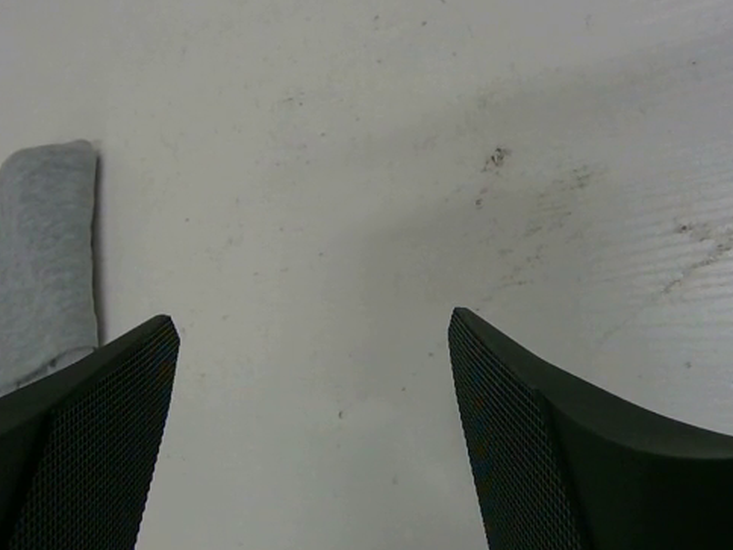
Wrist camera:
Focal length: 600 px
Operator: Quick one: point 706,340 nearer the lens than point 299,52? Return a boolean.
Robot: True
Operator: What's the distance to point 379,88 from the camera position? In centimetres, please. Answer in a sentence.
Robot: It's 26.0 cm away.
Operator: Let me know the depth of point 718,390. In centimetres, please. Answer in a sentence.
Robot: It's about 17.6 cm away.
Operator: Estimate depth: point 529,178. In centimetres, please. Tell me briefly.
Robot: Around 21.7 cm.
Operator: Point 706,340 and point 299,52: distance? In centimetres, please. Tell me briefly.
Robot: Straight line: 21.8 cm.
